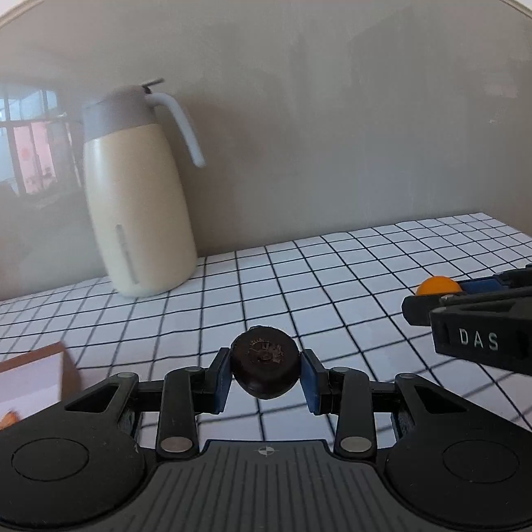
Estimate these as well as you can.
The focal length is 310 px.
* **the dark round fruit distance from viewpoint:** 0.138 m.
* **the dark round fruit grasp width:** 0.033 m.
* **shallower of the small orange near (433, 285) and the cream thermos jug:** The small orange.
